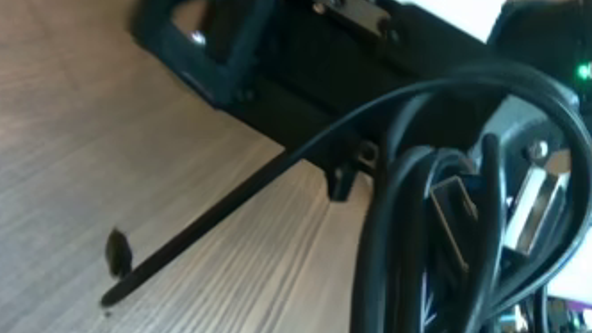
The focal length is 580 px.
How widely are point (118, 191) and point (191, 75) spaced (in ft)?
0.887

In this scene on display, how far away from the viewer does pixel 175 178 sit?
0.498m

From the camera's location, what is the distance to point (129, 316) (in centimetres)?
40.7

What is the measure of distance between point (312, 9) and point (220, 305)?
0.330m

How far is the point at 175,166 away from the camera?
0.503 meters

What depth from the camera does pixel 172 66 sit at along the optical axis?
174 millimetres

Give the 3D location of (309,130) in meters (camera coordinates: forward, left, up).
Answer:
(0.222, -0.006, 0.013)

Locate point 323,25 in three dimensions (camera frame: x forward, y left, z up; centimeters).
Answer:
(22.7, -1.1, 5.3)

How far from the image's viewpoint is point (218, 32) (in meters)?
0.208

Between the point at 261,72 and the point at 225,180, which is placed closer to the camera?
the point at 261,72

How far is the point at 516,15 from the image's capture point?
0.881ft

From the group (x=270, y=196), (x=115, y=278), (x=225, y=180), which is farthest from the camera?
(x=270, y=196)

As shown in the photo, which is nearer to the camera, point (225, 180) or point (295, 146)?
point (295, 146)

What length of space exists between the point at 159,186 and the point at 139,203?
3.1 cm

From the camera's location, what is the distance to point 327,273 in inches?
27.75

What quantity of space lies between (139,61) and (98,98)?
6.8 cm

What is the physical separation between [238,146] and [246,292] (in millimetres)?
151

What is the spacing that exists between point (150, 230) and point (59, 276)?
9.2 centimetres

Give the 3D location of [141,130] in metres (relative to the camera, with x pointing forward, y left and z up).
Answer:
(0.480, 0.118, 0.026)

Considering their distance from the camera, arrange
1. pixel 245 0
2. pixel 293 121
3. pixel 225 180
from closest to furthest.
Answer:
pixel 245 0
pixel 293 121
pixel 225 180

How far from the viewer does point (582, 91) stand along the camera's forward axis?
0.849ft

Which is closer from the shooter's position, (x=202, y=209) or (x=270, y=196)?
(x=202, y=209)

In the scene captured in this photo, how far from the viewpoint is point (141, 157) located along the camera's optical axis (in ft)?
1.543
